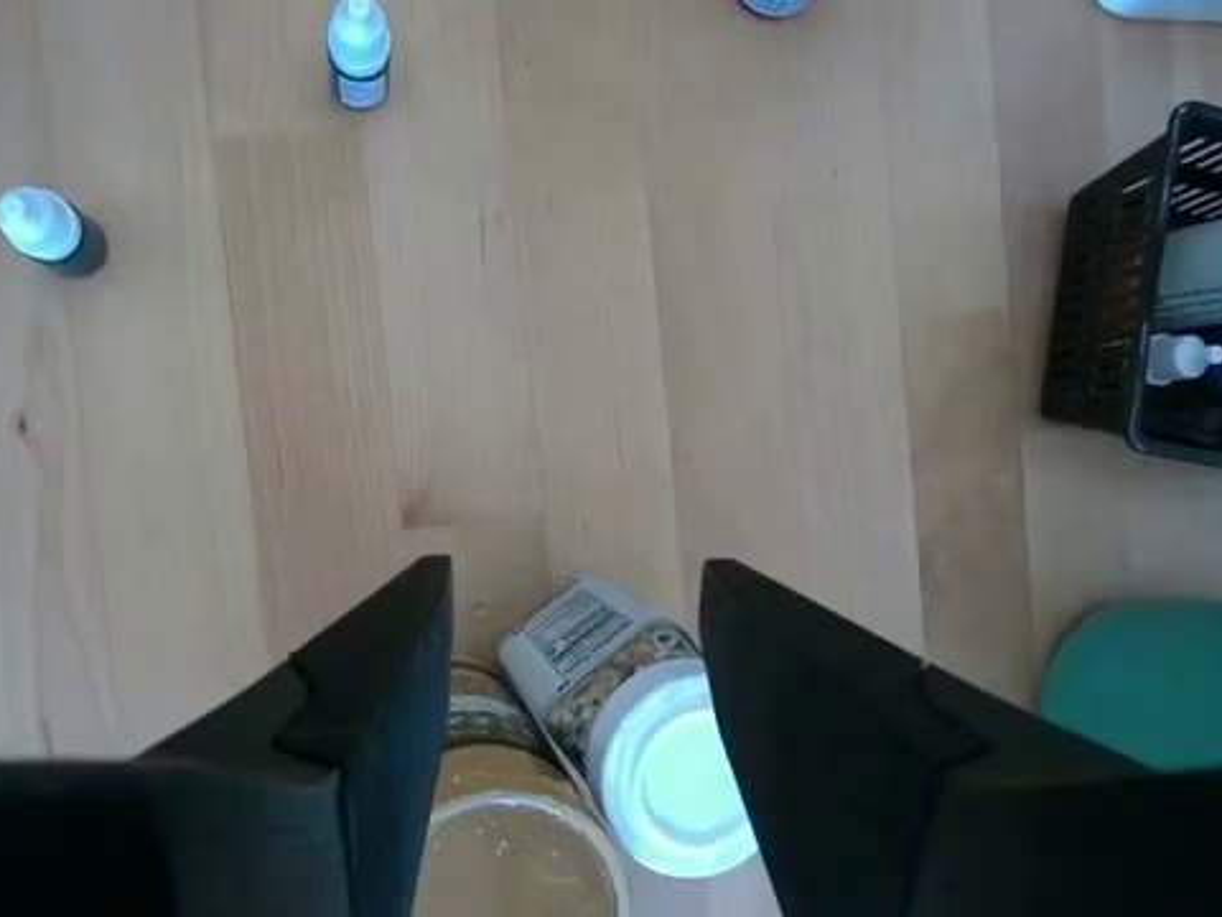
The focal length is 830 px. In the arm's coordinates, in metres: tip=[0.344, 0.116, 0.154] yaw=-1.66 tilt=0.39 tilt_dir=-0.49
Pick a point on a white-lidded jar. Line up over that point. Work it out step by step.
White-lidded jar: at (668, 762)
Going straight down, the gripper lands at: (461, 508)
Offset right in the image ≈ 0.034 m
Offset up in the image ≈ -0.048 m
Image right, in the arm's axes = (cos(yaw), sin(yaw)) = (cos(-1.66), sin(-1.66)) = (-0.089, -0.996)
Image up, in the arm's axes = (-sin(yaw), cos(yaw)) = (0.996, -0.089)
Move = offset right * image right + offset up * image up = 0.034 * (-0.089, -0.996) + (-0.048) * (0.996, -0.089) = (-0.051, -0.030) m
New position = tip + move = (0.344, 0.116) + (-0.051, -0.030) = (0.293, 0.086) m
Length of the move = sqrt((-0.051)^2 + (-0.030)^2) = 0.059 m
Lined up already (within 0.02 m)? 0.059 >= 0.02, so no
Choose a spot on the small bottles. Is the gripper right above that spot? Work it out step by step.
Small bottles: at (357, 52)
Going straight down, the gripper lands at: (461, 508)
Offset right in the image ≈ -0.034 m
Offset up in the image ≈ 0.131 m
Image right, in the arm's axes = (cos(yaw), sin(yaw)) = (cos(-1.66), sin(-1.66)) = (-0.089, -0.996)
Image up, in the arm's axes = (-sin(yaw), cos(yaw)) = (0.996, -0.089)
Move = offset right * image right + offset up * image up = -0.034 * (-0.089, -0.996) + 0.131 * (0.996, -0.089) = (0.134, 0.022) m
New position = tip + move = (0.344, 0.116) + (0.134, 0.022) = (0.478, 0.138) m
Length of the move = sqrt(0.134^2 + 0.022^2) = 0.136 m
Lined up (within 0.02 m)? 0.136 >= 0.02, so no
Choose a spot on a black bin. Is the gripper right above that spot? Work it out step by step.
Black bin: at (1190, 291)
Going straight down, the gripper lands at: (461, 508)
Offset right in the image ≈ 0.242 m
Offset up in the image ≈ 0.073 m
Image right, in the arm's axes = (cos(yaw), sin(yaw)) = (cos(-1.66), sin(-1.66)) = (-0.089, -0.996)
Image up, in the arm's axes = (-sin(yaw), cos(yaw)) = (0.996, -0.089)
Move = offset right * image right + offset up * image up = 0.242 * (-0.089, -0.996) + 0.073 * (0.996, -0.089) = (0.051, -0.248) m
New position = tip + move = (0.344, 0.116) + (0.051, -0.248) = (0.395, -0.132) m
Length of the move = sqrt(0.051^2 + (-0.248)^2) = 0.253 m
Lined up (within 0.02 m)? 0.253 >= 0.02, so no
